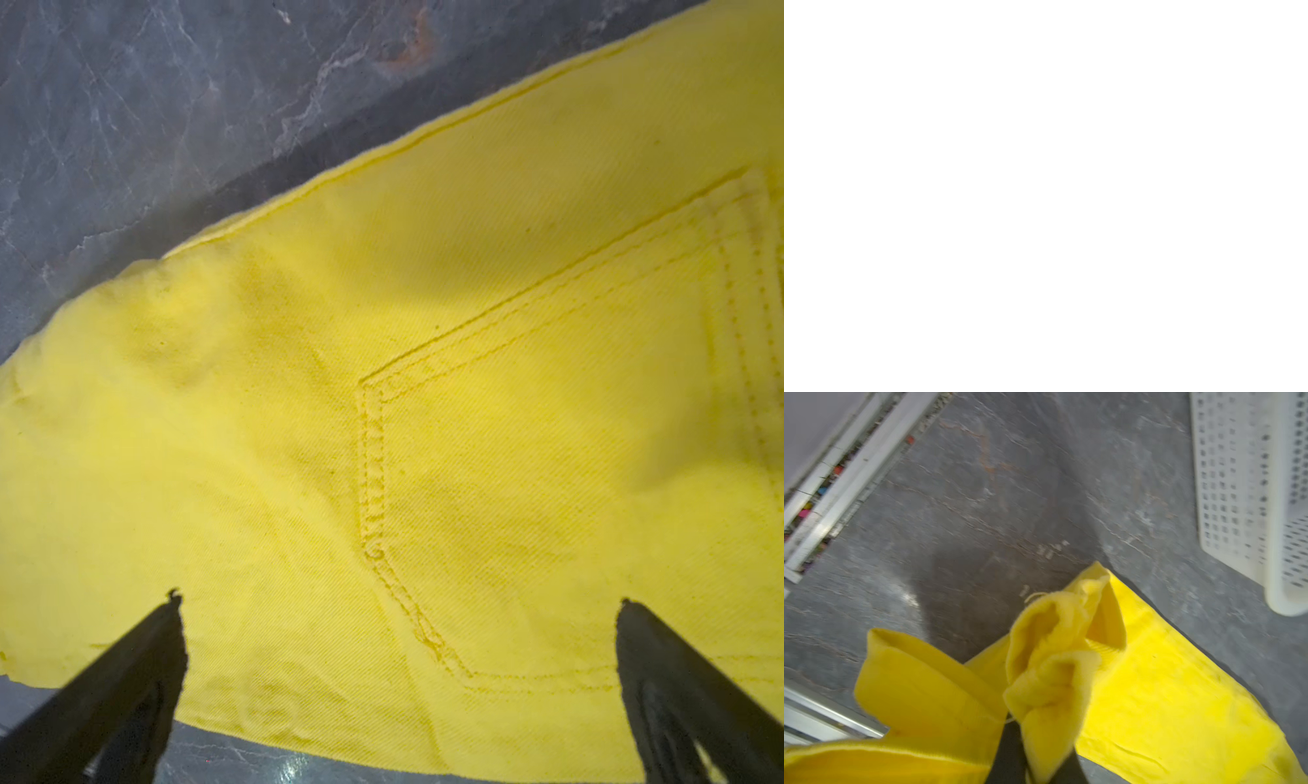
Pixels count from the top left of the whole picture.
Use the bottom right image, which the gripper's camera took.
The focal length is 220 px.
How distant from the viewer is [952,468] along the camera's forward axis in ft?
0.65

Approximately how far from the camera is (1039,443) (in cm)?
21.5

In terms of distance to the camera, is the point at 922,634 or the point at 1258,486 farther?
the point at 922,634

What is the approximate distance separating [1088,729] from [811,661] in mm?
352

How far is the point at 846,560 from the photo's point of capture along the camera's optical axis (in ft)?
0.64

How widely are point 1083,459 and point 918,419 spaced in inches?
6.51

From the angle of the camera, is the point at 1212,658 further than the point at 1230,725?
No

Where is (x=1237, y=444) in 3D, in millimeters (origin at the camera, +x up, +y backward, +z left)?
(115, -200, -162)

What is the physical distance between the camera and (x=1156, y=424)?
24.1cm

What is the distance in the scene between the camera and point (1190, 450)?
0.853ft

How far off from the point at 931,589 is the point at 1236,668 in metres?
0.48

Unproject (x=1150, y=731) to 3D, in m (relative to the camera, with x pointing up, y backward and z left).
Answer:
(-0.215, -0.368, -0.164)

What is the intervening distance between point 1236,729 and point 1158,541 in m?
0.37

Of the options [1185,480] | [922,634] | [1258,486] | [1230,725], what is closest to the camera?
[1258,486]

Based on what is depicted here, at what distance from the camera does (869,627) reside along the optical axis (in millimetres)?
218

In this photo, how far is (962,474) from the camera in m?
0.20

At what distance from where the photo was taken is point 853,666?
0.23 m
